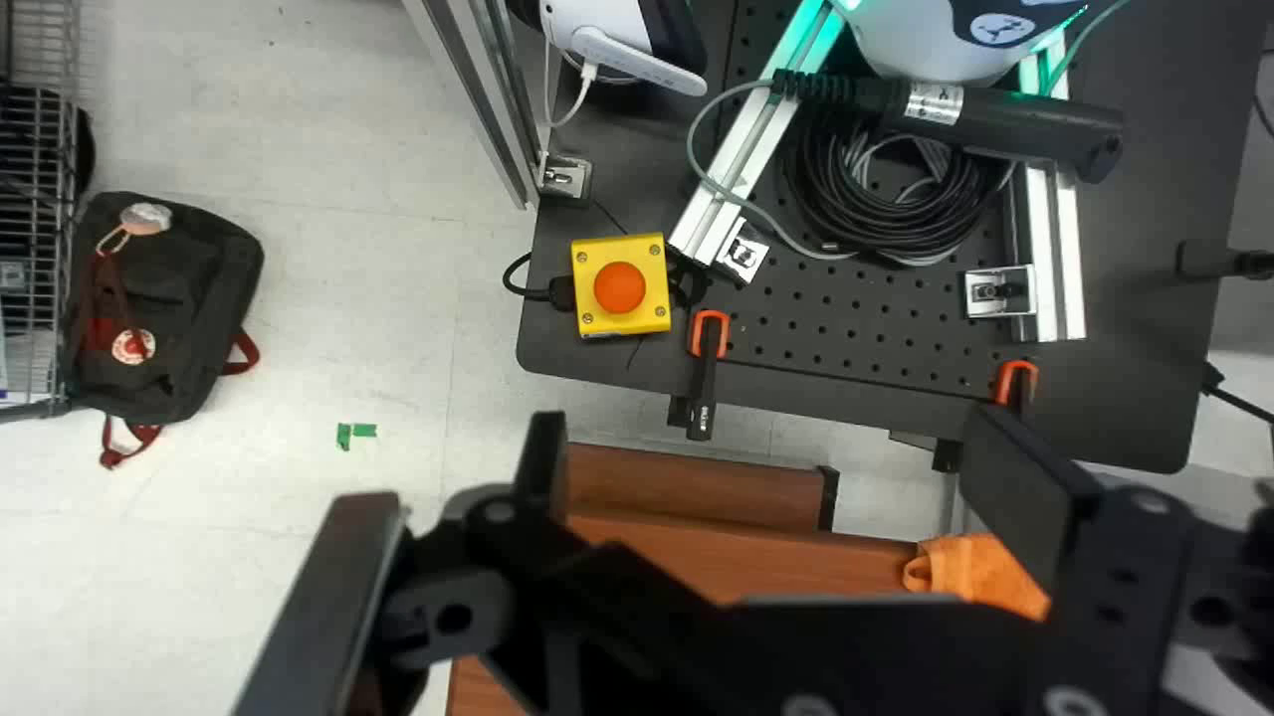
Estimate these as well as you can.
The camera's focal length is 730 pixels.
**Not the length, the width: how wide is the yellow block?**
0.07 m

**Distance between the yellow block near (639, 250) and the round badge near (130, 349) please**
1.09 m

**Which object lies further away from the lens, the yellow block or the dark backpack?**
The dark backpack

